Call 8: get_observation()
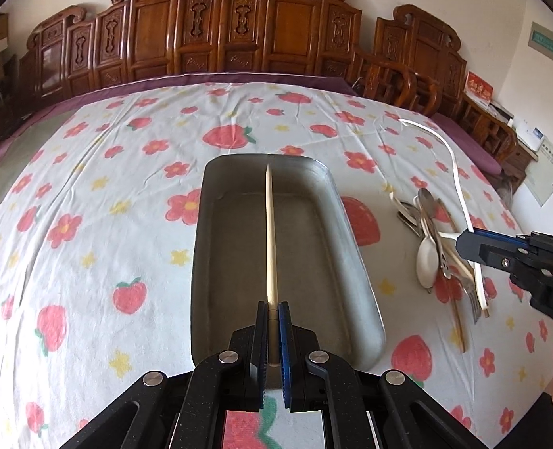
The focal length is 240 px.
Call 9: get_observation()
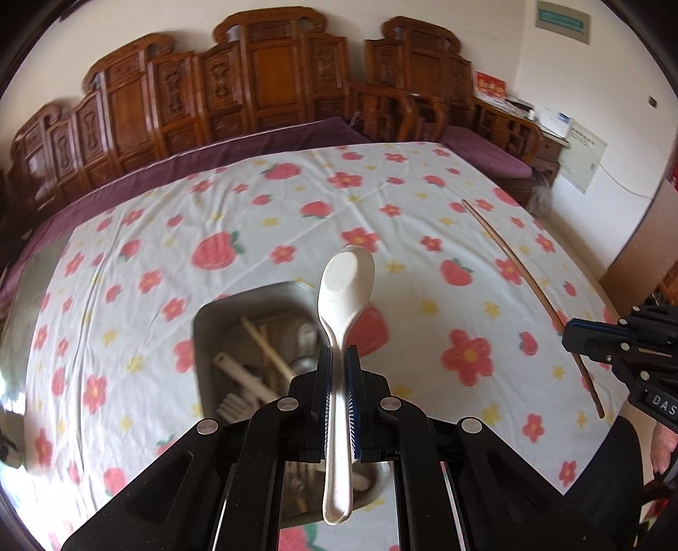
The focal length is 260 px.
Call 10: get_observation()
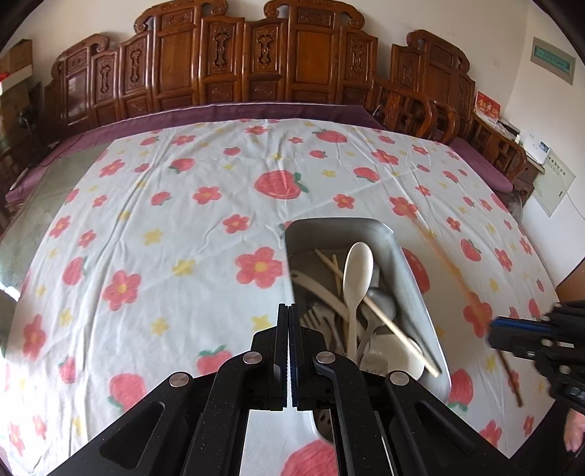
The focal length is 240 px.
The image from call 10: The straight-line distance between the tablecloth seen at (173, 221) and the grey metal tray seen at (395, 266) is 0.285 metres.
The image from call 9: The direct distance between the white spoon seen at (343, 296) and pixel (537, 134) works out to 1.385 metres.
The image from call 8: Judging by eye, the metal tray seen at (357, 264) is 0.174 metres from the camera.
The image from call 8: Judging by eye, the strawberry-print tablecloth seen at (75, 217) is 0.228 metres from the camera.
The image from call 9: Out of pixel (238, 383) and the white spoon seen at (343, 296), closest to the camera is the white spoon seen at (343, 296).
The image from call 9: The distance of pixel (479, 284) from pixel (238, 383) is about 0.322 metres.
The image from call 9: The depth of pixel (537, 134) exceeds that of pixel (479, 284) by 0.484 metres.
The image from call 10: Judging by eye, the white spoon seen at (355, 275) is 0.217 metres from the camera.
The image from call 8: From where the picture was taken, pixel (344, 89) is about 0.966 metres away.
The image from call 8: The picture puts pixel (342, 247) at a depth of 0.206 metres.
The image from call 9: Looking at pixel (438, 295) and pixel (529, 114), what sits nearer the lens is pixel (438, 295).
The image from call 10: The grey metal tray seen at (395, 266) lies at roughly 0.234 metres from the camera.
